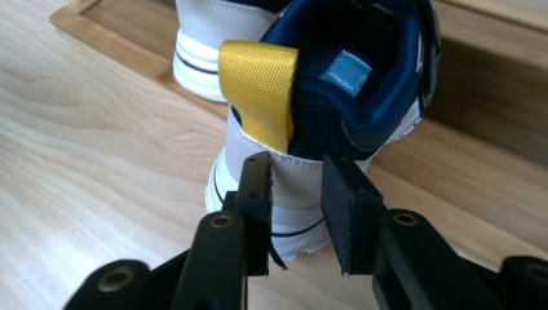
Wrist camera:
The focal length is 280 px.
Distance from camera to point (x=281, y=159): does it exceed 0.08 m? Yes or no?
yes

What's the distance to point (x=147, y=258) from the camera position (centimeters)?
approximately 17.6 cm

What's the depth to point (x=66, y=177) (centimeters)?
approximately 20.4 cm

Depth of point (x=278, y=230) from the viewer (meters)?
approximately 0.138 m

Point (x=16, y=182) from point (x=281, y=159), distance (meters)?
approximately 0.217 m

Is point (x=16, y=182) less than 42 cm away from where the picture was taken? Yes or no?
yes

